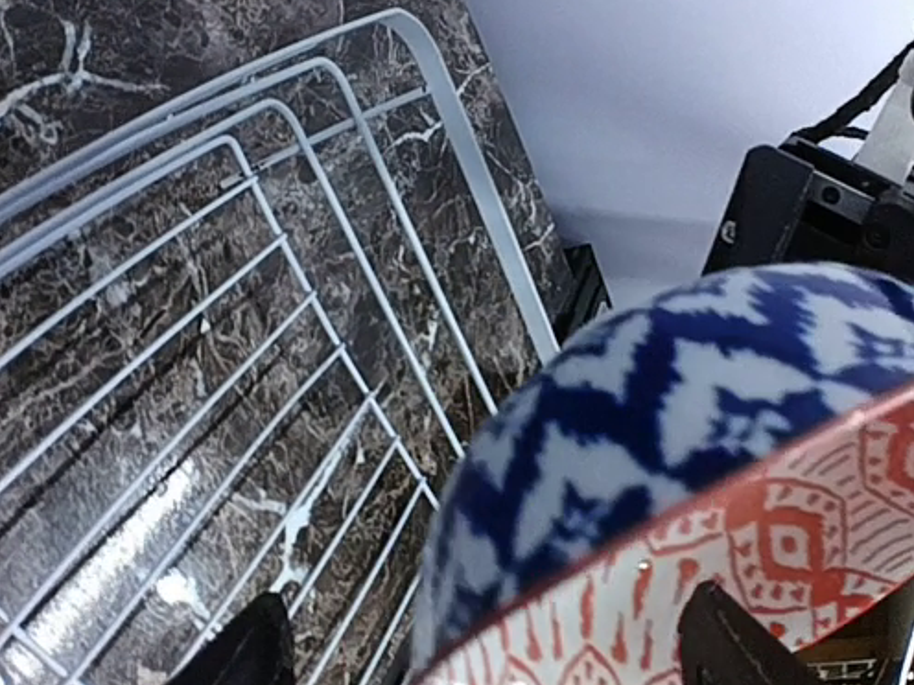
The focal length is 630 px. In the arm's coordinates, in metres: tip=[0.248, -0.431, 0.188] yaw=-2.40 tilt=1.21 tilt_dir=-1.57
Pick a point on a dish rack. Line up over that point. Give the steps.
Dish rack: at (152, 441)
Going straight down, the gripper lands at: (50, 534)
Error right in the image ≈ 0.041 m
Error up in the image ≈ 0.039 m
Image right, in the arm's axes = (cos(yaw), sin(yaw)) = (cos(-2.40), sin(-2.40)) = (-0.737, -0.675)
Image up, in the arm's axes = (-sin(yaw), cos(yaw)) = (0.675, -0.737)
Move = error right * image right + error up * image up = 0.041 * (-0.737, -0.675) + 0.039 * (0.675, -0.737) = (-0.004, -0.056) m
New position = tip + move = (0.248, -0.431) + (-0.004, -0.056) = (0.244, -0.487) m
Length of the move = sqrt((-0.004)^2 + (-0.056)^2) = 0.056 m
Lined up before moving (within 0.02 m)? 0.056 >= 0.02, so no
